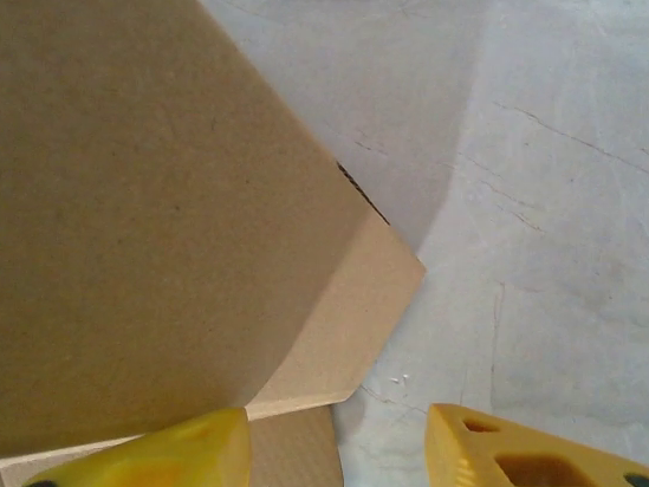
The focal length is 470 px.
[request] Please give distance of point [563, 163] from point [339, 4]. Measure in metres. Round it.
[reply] Estimated: 0.13 metres.
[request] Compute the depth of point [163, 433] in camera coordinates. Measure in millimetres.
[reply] Around 78 millimetres.
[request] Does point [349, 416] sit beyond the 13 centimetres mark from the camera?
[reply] Yes
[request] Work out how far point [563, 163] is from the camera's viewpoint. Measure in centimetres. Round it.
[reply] I'd estimate 17 centimetres.
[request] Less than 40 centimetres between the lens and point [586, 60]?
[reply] Yes
